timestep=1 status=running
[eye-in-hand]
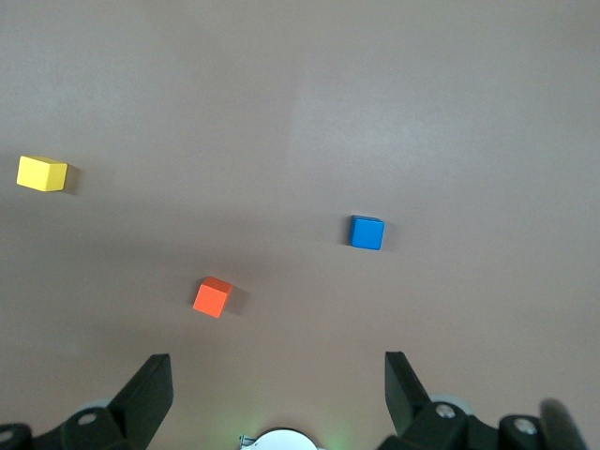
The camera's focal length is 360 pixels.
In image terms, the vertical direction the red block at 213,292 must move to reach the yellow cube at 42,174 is up.
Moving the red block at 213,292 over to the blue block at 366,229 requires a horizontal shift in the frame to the right.
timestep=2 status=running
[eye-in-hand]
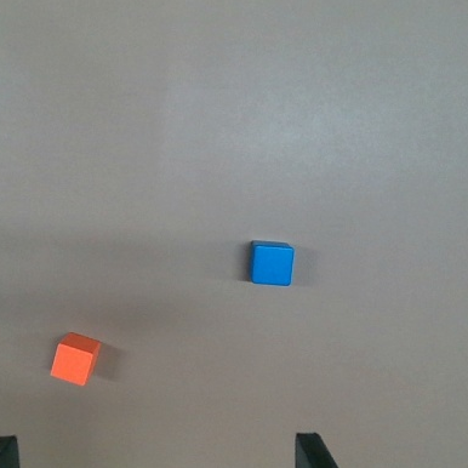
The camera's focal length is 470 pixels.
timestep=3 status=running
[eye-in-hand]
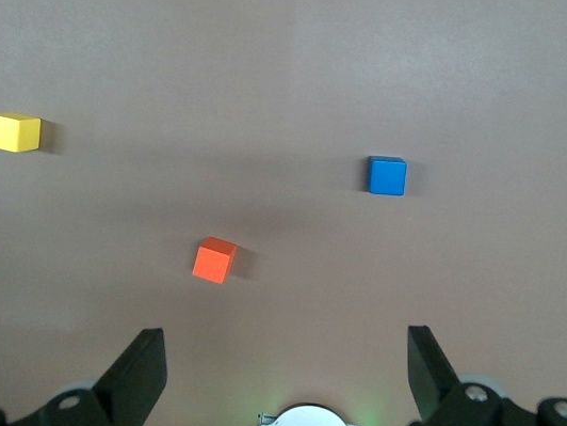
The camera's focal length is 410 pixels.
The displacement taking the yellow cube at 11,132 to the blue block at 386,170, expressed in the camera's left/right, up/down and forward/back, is 21.8in to the right, 2.2in down and 0.6in back.
